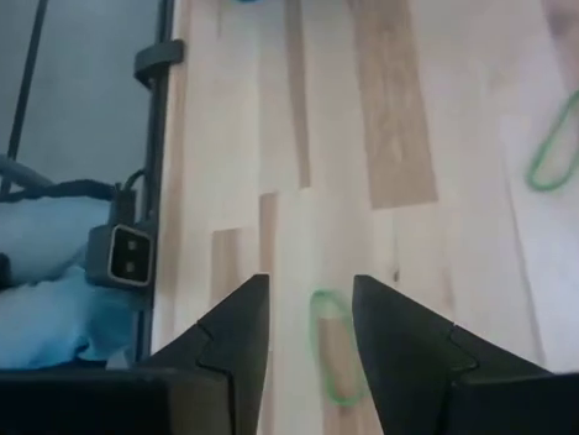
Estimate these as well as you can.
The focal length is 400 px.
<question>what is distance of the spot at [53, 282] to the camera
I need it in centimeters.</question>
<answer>67.3 centimeters</answer>
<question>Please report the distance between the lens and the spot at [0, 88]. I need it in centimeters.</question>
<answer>193.6 centimeters</answer>
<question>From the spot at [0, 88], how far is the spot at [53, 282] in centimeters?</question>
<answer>180.4 centimeters</answer>
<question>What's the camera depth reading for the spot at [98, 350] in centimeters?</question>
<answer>64.1 centimeters</answer>
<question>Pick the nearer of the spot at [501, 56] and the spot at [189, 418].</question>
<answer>the spot at [189, 418]</answer>
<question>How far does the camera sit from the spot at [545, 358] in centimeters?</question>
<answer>23.4 centimeters</answer>
